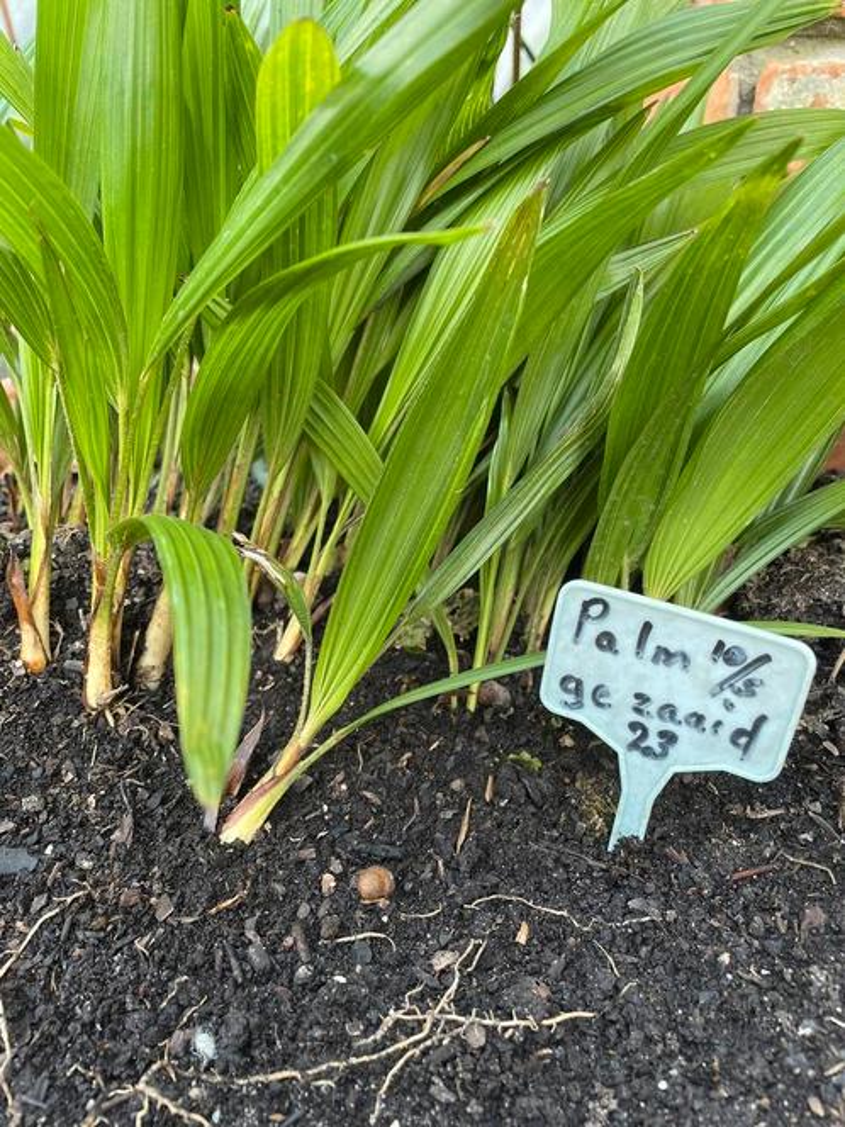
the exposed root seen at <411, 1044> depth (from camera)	332 mm
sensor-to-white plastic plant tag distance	344 mm
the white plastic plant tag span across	59 mm
